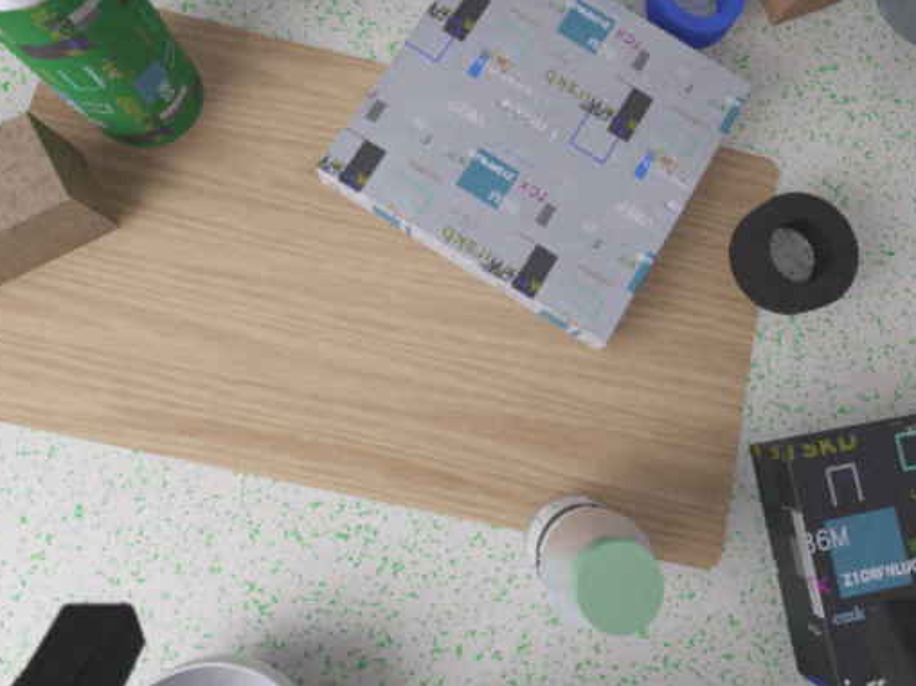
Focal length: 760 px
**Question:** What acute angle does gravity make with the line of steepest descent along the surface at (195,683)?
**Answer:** about 42°

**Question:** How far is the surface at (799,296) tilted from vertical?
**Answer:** about 90°

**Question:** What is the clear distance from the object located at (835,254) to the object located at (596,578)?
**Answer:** about 0.127 meters

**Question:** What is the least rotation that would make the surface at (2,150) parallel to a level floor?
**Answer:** about 0°

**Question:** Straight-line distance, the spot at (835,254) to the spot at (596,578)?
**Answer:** about 0.210 meters

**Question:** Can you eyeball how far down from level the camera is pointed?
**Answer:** about 84°

